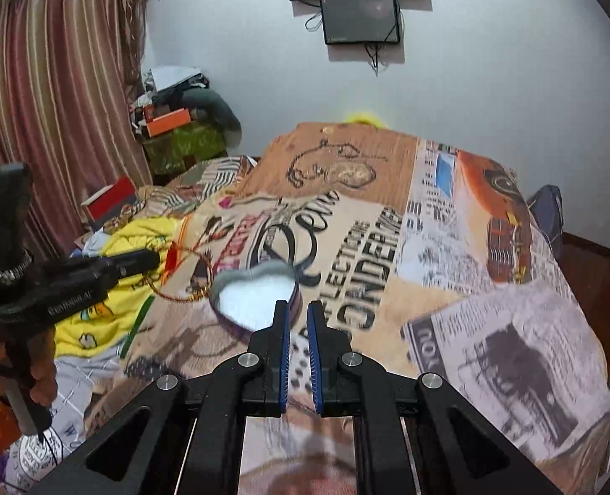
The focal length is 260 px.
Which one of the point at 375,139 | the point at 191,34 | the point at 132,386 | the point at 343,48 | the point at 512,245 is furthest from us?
the point at 191,34

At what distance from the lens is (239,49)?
1275 millimetres

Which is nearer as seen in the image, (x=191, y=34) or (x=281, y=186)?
(x=281, y=186)

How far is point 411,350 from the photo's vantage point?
0.786ft

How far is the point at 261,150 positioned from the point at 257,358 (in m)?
1.818

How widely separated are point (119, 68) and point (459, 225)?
2.255 metres

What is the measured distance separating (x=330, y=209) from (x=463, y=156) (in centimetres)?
50.7

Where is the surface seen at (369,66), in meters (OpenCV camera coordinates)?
(0.355, -0.961, 1.109)

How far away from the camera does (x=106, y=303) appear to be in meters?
0.399

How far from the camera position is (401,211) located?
487 mm

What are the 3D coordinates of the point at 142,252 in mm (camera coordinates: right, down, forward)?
(-131, 4, 182)

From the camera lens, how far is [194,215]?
1.941ft

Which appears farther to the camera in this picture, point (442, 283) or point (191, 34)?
point (191, 34)

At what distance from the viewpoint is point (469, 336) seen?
23.2cm

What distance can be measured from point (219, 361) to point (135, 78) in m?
2.305

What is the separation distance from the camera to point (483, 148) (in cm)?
109.8

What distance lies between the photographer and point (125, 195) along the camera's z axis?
1.050m

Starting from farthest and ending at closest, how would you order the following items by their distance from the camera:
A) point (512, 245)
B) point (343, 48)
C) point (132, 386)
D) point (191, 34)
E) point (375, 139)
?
point (191, 34) > point (343, 48) > point (375, 139) > point (512, 245) > point (132, 386)

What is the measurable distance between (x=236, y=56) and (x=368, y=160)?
1352 mm

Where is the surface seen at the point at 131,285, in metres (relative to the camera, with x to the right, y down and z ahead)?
(-0.363, 0.081, 0.451)

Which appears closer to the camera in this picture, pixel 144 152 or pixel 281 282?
pixel 281 282

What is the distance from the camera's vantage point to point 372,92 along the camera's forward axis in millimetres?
1199

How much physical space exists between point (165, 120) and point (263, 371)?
166.3cm
